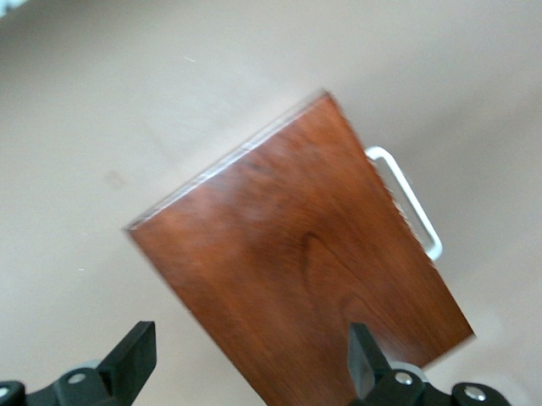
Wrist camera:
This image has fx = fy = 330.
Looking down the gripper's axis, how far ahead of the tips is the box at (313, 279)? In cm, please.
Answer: Around 19.7 centimetres forward.
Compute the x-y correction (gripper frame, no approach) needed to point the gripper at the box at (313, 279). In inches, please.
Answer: Move the gripper 2.1 inches to the right and 1.4 inches down.
